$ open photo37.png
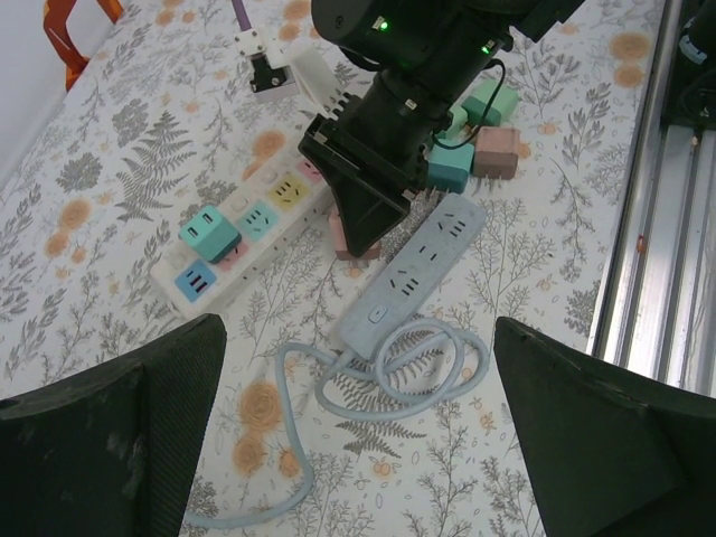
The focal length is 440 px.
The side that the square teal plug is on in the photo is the left.
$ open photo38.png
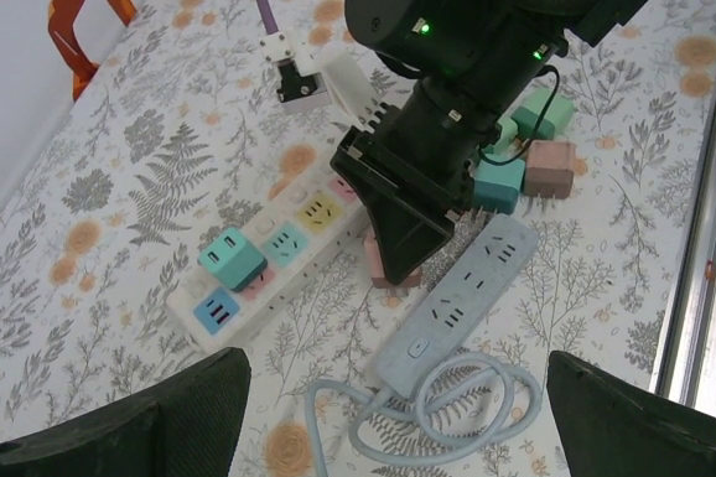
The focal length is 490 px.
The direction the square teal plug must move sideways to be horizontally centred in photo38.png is right.
